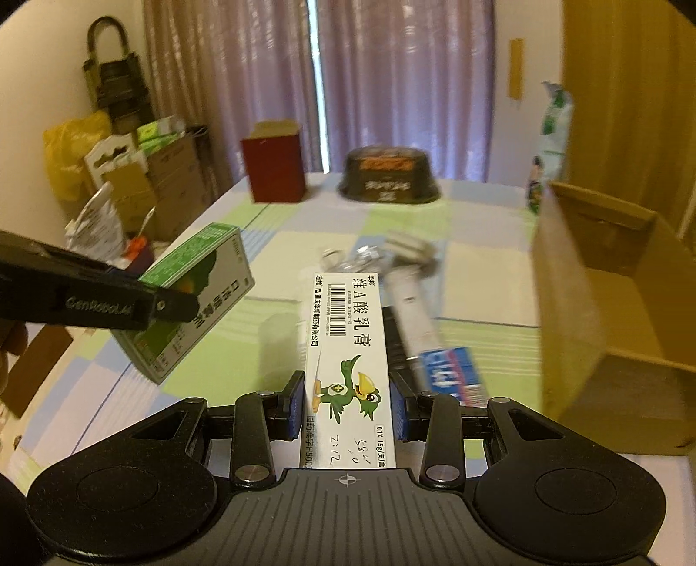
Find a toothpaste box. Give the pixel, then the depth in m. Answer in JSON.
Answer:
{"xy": [453, 375], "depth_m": 0.275}

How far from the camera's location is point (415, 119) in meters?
1.333

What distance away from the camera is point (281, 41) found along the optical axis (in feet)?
3.782

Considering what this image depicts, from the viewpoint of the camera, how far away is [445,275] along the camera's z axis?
43.2cm

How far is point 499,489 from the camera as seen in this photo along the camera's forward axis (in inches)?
1.89

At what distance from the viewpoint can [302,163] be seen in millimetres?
614

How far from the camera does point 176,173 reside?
1.150 m

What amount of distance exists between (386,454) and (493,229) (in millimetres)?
505

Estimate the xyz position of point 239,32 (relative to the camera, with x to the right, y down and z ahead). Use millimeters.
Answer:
(-527, -1321, 1123)

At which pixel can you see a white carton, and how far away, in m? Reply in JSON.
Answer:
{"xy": [346, 362], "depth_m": 0.139}

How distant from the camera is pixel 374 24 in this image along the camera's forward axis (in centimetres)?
105.9

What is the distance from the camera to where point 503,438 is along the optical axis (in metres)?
0.065

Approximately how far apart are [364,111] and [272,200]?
104.5 cm

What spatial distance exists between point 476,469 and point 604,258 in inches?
16.00

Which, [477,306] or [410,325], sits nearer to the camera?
[410,325]

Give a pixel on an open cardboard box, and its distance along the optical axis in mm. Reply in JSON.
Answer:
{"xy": [609, 314], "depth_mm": 347}

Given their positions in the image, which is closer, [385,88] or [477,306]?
[477,306]

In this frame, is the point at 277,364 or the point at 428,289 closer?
the point at 277,364

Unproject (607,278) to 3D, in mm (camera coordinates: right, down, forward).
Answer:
(416, -37, 398)

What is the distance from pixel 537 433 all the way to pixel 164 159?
138.0 cm
